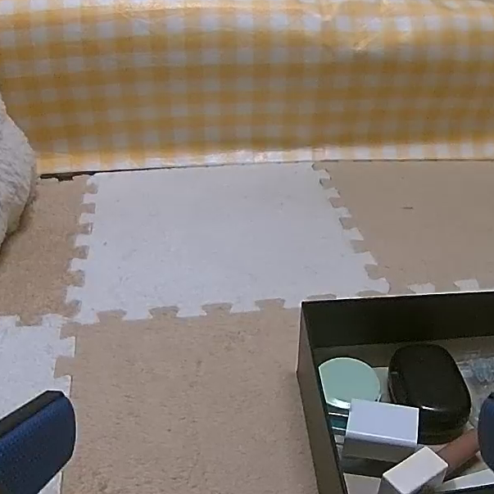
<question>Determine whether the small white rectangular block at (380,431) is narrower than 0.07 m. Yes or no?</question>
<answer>Yes.</answer>
